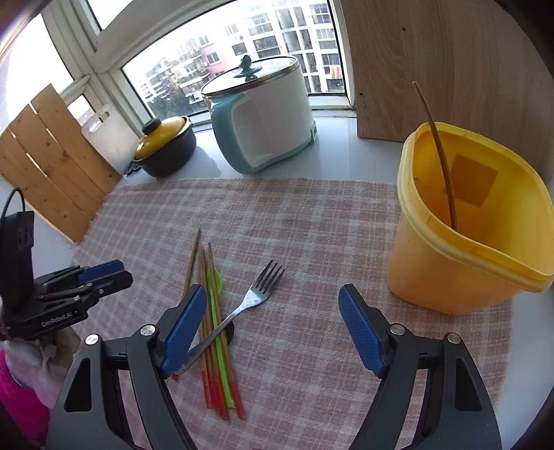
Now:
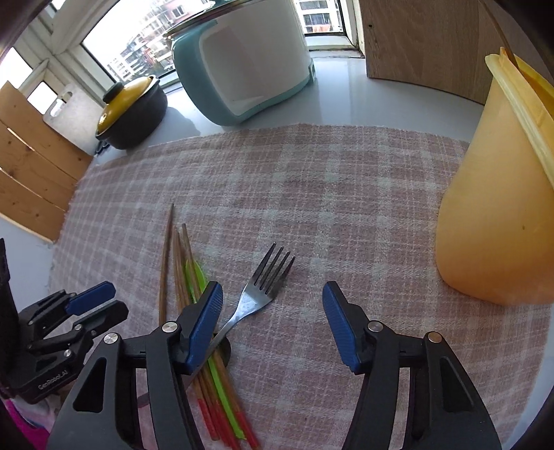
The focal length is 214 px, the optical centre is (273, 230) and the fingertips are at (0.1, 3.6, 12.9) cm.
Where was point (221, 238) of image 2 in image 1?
[235, 255]
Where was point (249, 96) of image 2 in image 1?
[264, 152]
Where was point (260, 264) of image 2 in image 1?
[261, 274]
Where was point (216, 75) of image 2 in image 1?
[241, 136]
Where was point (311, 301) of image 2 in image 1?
[293, 300]
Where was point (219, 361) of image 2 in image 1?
[224, 340]
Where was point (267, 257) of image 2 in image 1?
[265, 270]
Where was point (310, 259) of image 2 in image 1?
[295, 272]
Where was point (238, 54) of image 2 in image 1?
[257, 121]
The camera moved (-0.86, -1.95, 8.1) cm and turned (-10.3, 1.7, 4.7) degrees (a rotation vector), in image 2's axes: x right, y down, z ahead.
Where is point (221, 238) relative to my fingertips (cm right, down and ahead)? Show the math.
In image 1: (235, 255)
Lens distortion: small
With the camera's turn undone = (235, 255) rotated by (10.3, -1.7, -4.7) degrees = (229, 220)
Shift in y = 220 - 238 = -18 px
Pixels from centre = 220 - 230 = -10 px
Depth = (focal length * move down - pixels from centre * move ahead) / shift = (214 * (-1.95) - (-10) * 8.1) / (-18) = (-417.3 - (-81)) / (-18) = -336.3 / (-18) = 18.7 cm
Right of the camera = (x - centre x) * depth / focal length = (221 - 273) * 18.7 / 214 = -4.5 cm
Down from the camera = (y - centre y) * depth / focal length = (238 - 230) * 18.7 / 214 = 0.7 cm
Offset = (right, down, depth) - fingertips = (-4.5, 0.7, 18.7) - (0.1, 3.6, 12.9) = (-4.6, -2.9, 5.8) cm
Between the fingers? no
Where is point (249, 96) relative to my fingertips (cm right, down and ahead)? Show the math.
In image 1: (264, 152)
Lens distortion: too large to triangulate
Depth ≈ 21.0 cm
Right of the camera ≈ -2.7 cm
Down from the camera ≈ -15.5 cm
Offset = (right, down, depth) - fingertips = (-2.7, -15.5, 21.0) - (0.1, 3.6, 12.9) = (-2.8, -19.1, 8.1) cm
Between the fingers? no
